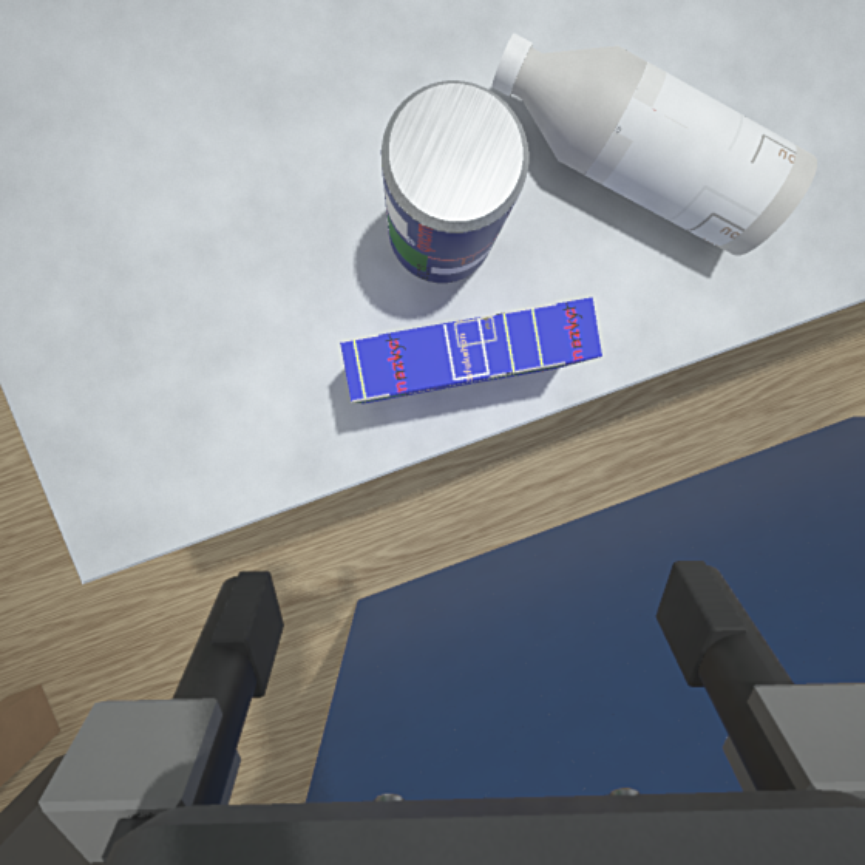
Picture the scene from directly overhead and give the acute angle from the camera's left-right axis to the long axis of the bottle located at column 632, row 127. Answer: ~26°
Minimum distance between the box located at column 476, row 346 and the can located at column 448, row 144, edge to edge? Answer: ~39 mm
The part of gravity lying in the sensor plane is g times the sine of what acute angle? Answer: ~4°
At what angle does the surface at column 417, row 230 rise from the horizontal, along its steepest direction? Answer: ~90°
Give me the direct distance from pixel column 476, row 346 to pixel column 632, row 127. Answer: ~163 mm
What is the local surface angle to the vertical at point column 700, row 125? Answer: ~88°
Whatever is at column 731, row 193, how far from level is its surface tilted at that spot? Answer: ~40°
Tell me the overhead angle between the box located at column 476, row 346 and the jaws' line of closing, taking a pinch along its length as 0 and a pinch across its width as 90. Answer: ~9°
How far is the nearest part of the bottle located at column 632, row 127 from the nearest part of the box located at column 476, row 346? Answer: ~89 mm
